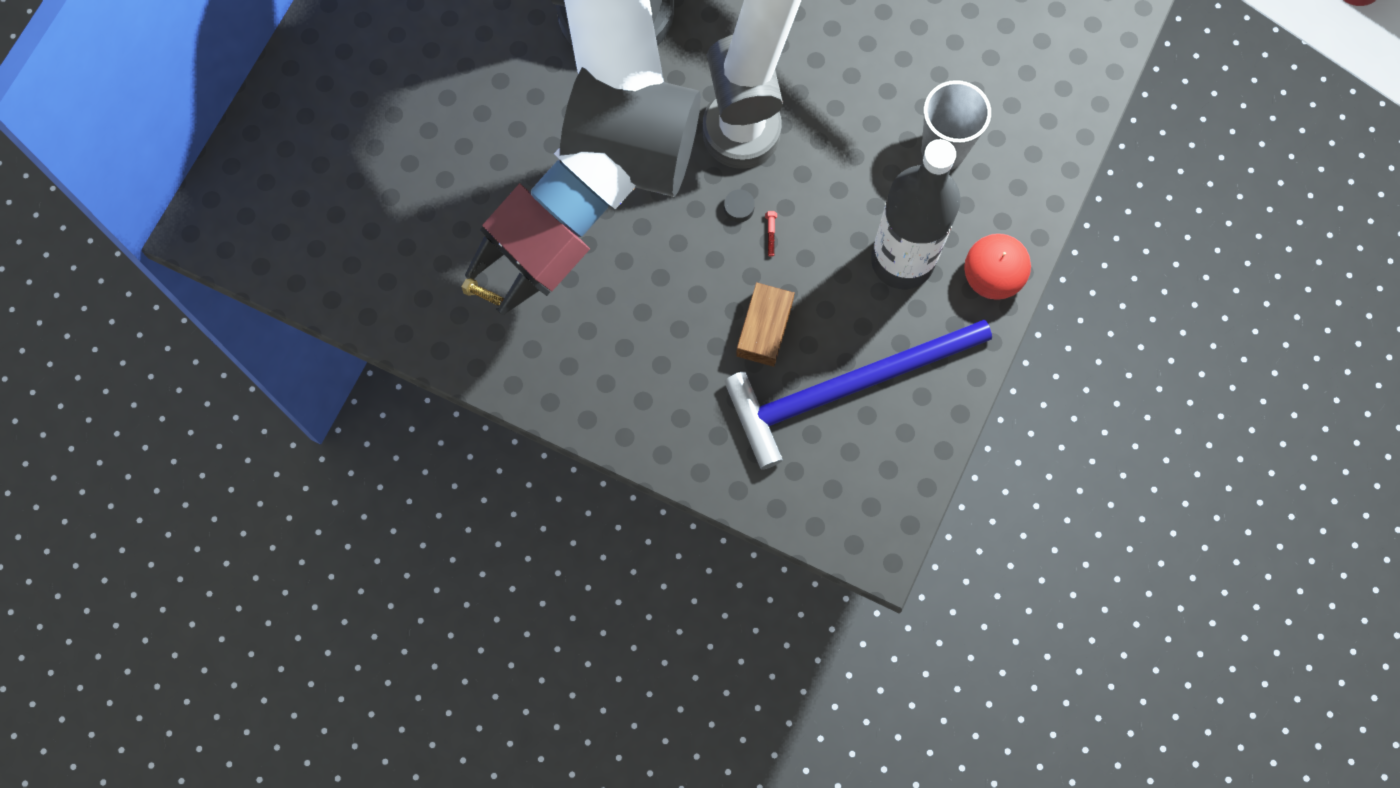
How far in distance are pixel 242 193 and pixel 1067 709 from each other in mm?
1586

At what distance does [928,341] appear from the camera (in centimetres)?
181.7

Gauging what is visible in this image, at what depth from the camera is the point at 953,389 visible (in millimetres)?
1821

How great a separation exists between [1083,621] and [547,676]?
0.912m

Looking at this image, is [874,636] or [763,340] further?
[874,636]

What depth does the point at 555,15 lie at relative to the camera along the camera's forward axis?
6.392 ft

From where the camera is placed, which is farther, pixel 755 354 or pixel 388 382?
pixel 388 382

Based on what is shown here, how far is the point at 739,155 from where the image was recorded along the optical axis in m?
1.862

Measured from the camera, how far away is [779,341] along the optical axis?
5.910 ft

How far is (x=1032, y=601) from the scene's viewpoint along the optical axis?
2.697m

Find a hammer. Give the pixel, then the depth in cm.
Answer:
(838, 387), 179.6 cm

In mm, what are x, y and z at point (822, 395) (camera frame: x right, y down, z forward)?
(139, 2, 1794)

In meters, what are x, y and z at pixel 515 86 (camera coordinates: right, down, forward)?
(-0.224, -0.373, 1.923)

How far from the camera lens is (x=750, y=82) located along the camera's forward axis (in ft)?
5.637

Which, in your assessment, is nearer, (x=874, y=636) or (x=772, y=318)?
(x=772, y=318)

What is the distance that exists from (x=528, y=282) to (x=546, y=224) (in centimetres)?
6.1

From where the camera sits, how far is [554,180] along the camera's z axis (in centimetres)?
158.8

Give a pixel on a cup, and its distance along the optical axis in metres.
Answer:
[955, 117], 1.869 metres

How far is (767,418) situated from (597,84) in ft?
1.434
